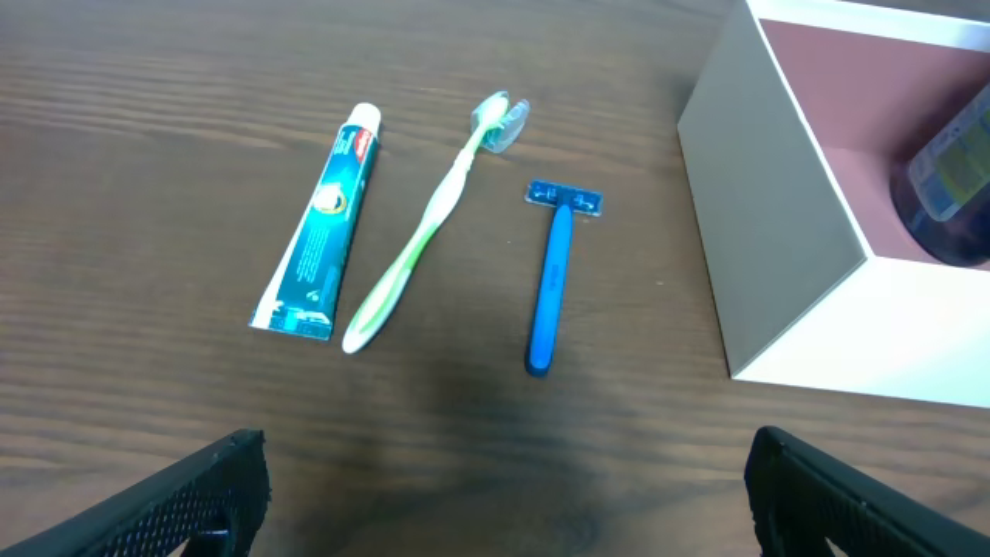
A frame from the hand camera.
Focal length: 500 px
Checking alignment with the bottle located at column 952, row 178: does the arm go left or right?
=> Right.
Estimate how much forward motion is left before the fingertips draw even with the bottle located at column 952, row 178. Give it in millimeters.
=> About 204 mm.
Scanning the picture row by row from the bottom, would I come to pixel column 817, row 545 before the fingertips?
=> Yes.
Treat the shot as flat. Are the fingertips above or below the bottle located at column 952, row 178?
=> Below.
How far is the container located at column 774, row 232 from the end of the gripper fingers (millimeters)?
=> About 171 mm.
